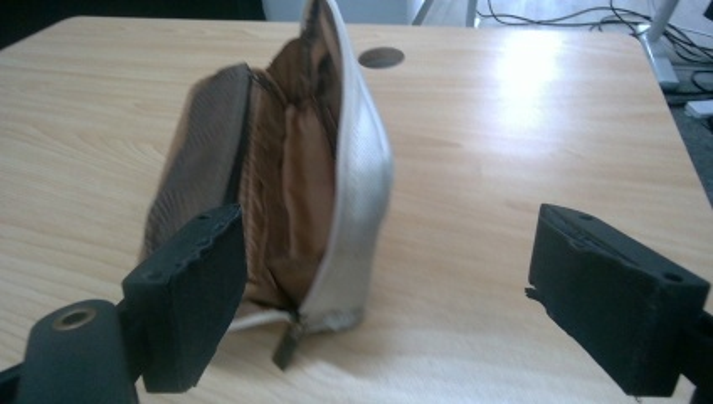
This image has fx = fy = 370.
Question: Tell me which of point (x=382, y=150) and point (x=221, y=157) is more distant from the lens.
Answer: point (x=221, y=157)

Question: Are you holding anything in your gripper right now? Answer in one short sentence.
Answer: No, my gripper is open and isn't holding anything.

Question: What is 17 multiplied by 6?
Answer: It's 102.

Question: Tell me the distance from the camera to the pouch at pixel (x=278, y=177). (Unit: centimeters) Just the number.
Answer: 25

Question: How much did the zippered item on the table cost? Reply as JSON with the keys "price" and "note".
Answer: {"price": null, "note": "I can't tell the price from the photo."}

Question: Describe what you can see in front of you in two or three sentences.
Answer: I see a light wood table with an open, pale pouch with a brown lining standing on it. The dark jaws of my gripper show at the left and right edges of the view. Some cables lie beyond the table at the top right.

